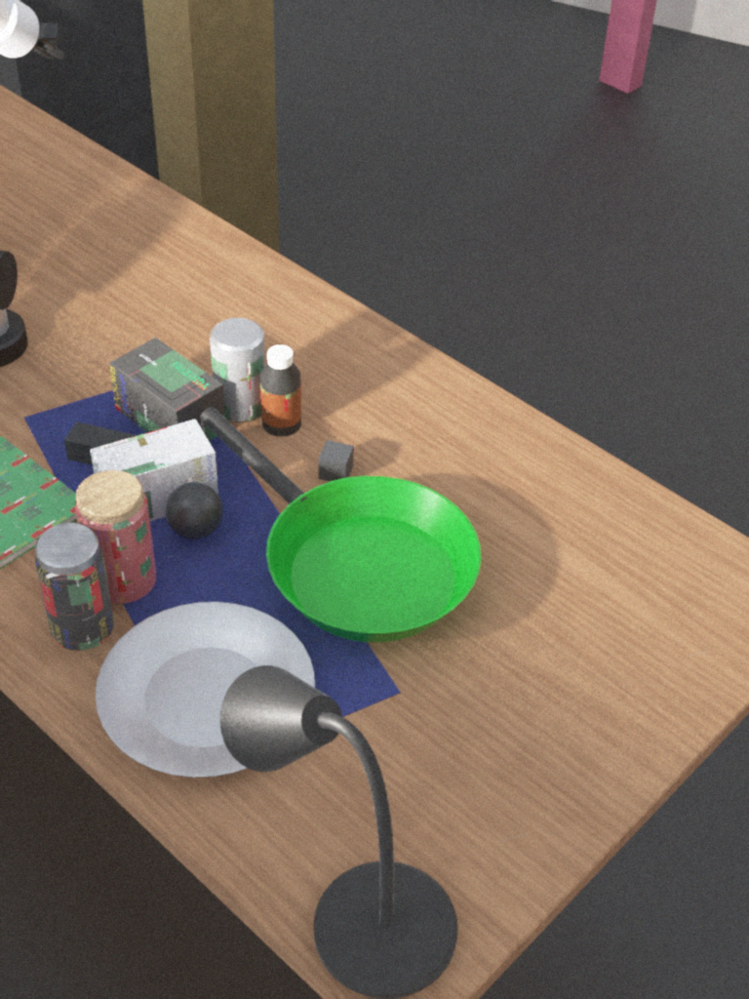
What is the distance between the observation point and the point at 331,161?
353.2 centimetres

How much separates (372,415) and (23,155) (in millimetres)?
821

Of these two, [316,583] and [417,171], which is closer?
[316,583]

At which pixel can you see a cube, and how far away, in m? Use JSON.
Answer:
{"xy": [335, 460], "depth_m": 1.656}

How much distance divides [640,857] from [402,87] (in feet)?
7.928

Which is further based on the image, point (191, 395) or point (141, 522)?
point (191, 395)

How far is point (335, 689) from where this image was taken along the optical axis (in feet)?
4.775

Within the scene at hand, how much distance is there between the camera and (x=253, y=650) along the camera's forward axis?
1.480 meters

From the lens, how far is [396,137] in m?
3.627

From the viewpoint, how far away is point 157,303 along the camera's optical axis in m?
1.923

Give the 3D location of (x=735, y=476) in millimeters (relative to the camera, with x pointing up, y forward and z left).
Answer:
(46, 2740, -720)

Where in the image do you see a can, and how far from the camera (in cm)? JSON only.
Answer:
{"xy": [239, 366], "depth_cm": 168.3}

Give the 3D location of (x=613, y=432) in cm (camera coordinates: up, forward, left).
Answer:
(13.7, 282.3, -49.1)

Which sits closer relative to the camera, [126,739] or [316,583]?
[126,739]

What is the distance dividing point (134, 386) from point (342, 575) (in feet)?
1.201

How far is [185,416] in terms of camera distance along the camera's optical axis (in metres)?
1.663

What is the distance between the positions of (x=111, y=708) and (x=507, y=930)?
454 millimetres

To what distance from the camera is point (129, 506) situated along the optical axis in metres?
1.439

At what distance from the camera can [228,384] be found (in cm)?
170.5
